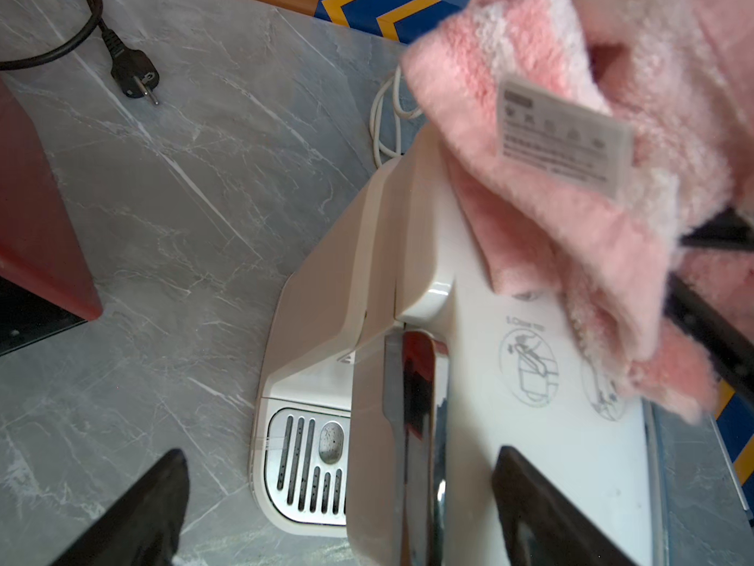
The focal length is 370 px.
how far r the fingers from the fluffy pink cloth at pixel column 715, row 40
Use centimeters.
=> 13.1cm in a straight line.
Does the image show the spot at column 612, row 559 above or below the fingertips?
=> In the image, the spot at column 612, row 559 is below the fingertips.
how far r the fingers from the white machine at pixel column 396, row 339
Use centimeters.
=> 4.3cm in a straight line.
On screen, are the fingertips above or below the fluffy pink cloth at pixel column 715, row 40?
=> In the photo, the fingertips are below the fluffy pink cloth at pixel column 715, row 40.
